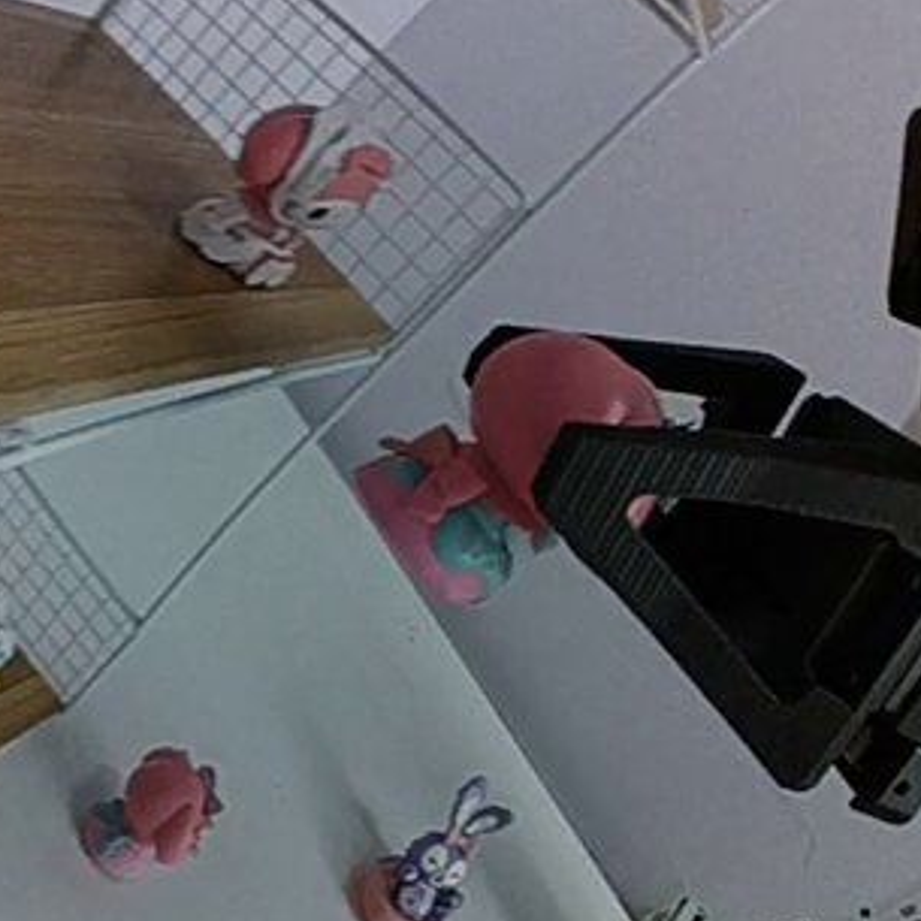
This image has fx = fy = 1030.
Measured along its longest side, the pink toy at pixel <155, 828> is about 7.0 centimeters.
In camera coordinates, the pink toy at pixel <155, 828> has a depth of 43.1 centimeters.
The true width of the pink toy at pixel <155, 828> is 4.0 centimeters.
